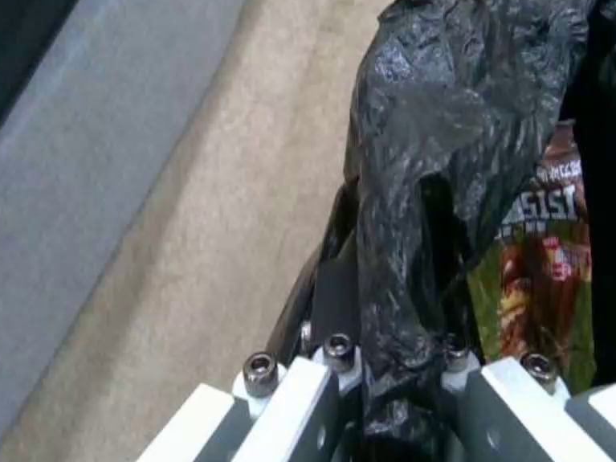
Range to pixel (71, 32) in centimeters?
Roughly 35.5 cm.
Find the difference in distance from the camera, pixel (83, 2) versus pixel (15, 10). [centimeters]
Roughly 7.1 cm.
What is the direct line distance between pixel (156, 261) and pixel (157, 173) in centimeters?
Roughly 8.9 cm.
